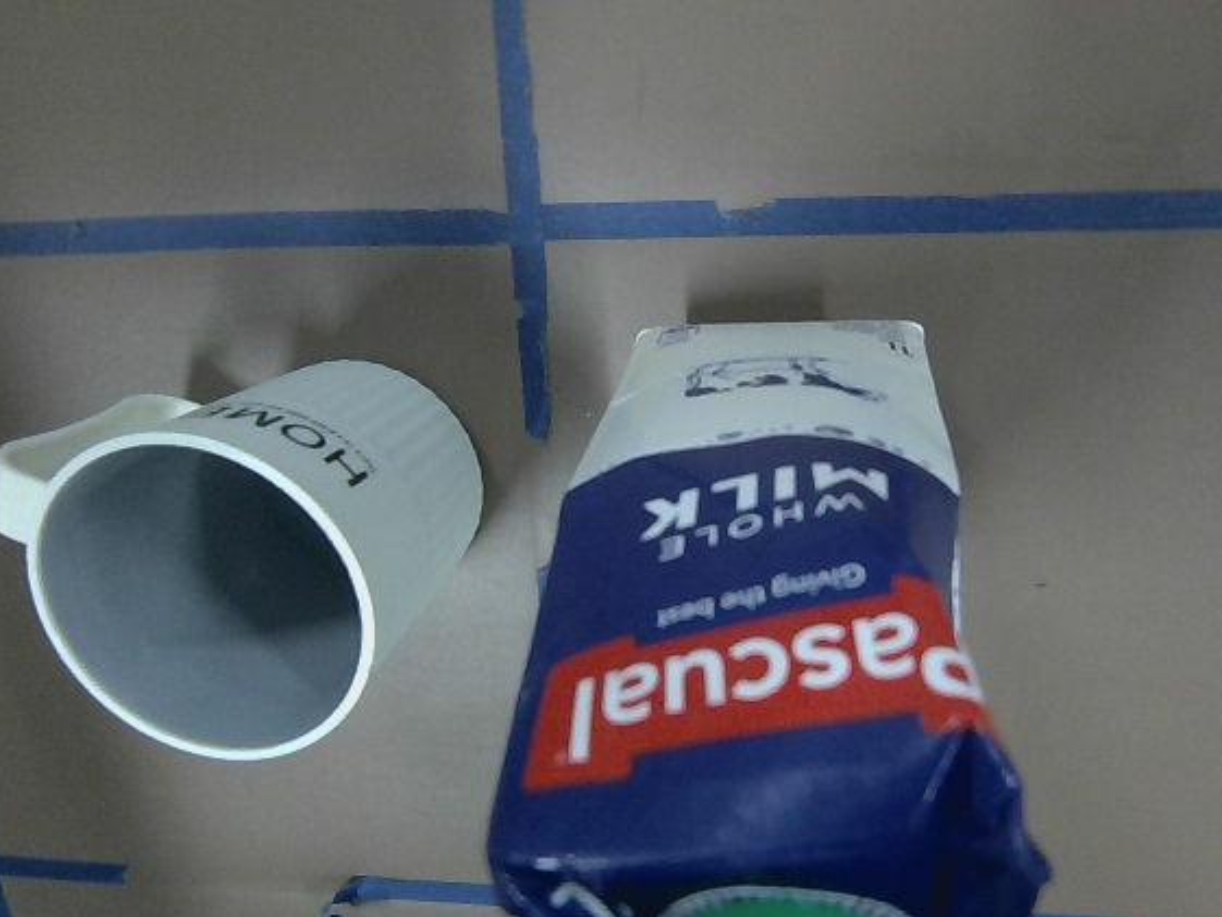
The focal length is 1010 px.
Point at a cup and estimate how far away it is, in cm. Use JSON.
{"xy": [236, 554], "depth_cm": 29.6}
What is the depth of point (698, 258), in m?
0.285
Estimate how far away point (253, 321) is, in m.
0.306
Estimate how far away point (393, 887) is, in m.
0.378
